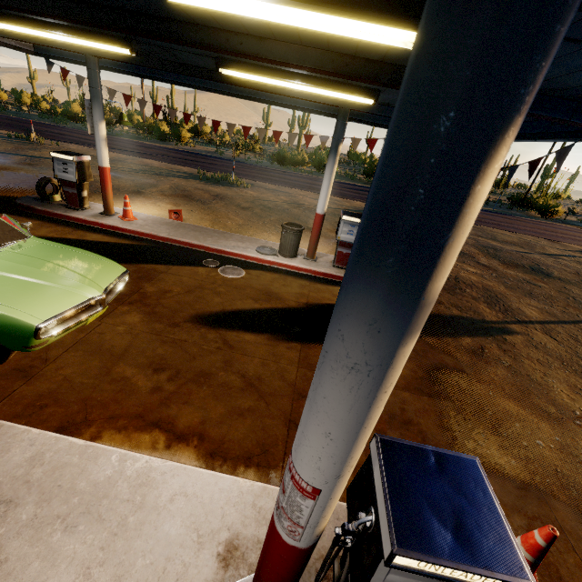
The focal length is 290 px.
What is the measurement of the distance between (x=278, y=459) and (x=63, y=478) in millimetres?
2107

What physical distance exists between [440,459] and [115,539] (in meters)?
2.63

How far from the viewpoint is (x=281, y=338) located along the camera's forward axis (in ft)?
17.8

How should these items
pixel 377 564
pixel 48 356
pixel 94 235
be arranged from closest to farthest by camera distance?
pixel 377 564, pixel 48 356, pixel 94 235

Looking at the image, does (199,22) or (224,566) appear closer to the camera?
(224,566)

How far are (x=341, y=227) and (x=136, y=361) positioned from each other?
5801 millimetres

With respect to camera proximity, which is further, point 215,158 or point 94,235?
point 215,158

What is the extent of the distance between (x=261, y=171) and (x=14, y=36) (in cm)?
1619

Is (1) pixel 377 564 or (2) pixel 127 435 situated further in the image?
(2) pixel 127 435

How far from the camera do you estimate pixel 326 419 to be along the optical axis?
40.8 inches

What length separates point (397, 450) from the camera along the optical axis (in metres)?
1.83

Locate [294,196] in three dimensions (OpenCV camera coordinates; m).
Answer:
(0.17, -5.15, 15.92)

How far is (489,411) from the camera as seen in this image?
4.84 meters

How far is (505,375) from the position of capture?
5762 mm

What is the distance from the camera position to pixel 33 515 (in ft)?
7.96

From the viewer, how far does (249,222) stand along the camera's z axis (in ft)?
37.0

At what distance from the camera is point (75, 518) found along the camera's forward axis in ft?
8.05

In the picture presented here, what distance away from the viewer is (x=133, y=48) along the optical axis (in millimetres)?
5375

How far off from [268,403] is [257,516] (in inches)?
58.2

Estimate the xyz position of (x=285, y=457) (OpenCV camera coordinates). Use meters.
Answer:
(-0.07, 1.98, 3.45)

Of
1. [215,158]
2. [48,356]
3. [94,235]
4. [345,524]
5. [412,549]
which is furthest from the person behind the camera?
[215,158]

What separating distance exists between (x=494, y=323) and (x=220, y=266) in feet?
23.8

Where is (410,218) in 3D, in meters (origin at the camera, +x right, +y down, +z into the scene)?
(0.28, -0.17, 0.68)
